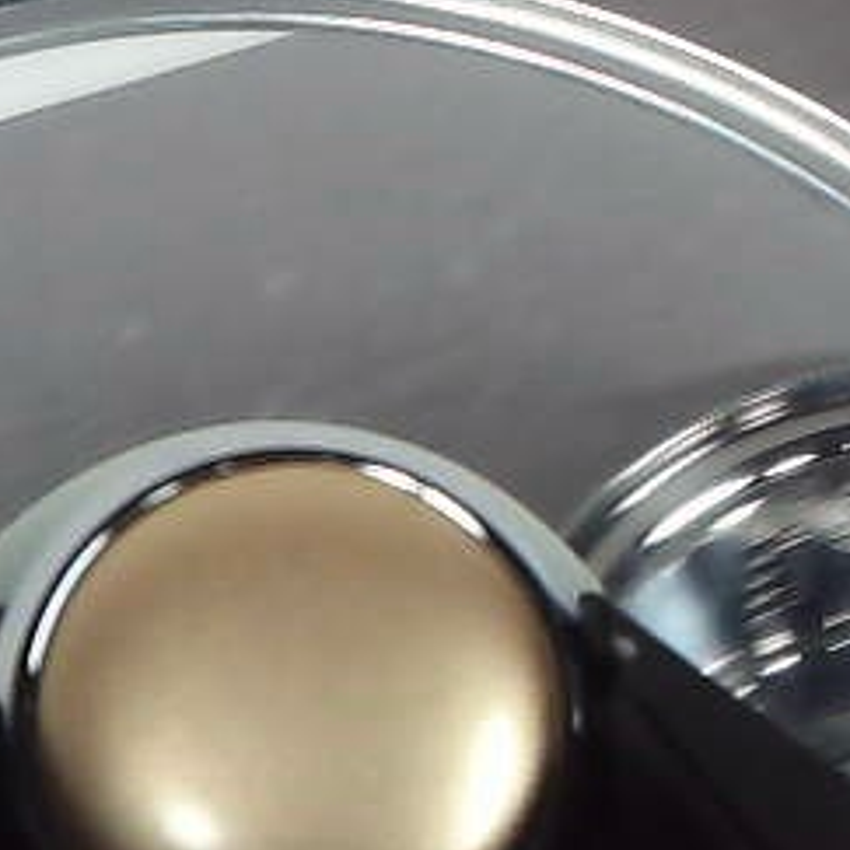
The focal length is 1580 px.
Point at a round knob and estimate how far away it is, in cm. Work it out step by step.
Position in the image: (302, 704)
Opposite edges: (33, 727), (564, 727)
Size in the image = 564 - 33 = 531 px
Actual size: about 3.5 cm
Distance = focal length * actual size / size in the image = 1580 * 3.5 / 531 = 10.4 cm
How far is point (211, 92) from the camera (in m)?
0.826
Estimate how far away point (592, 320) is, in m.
0.644
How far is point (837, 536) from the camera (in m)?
0.391
